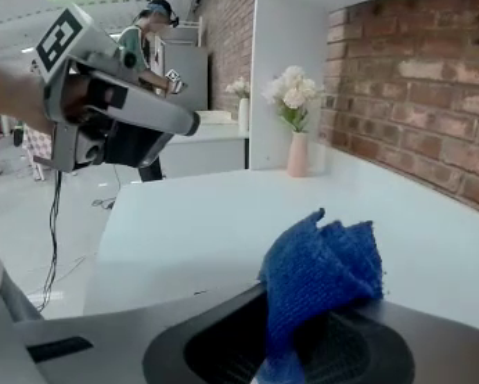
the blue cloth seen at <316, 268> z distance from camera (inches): 3
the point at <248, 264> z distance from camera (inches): 12
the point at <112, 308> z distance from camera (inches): 9
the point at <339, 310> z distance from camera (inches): 3
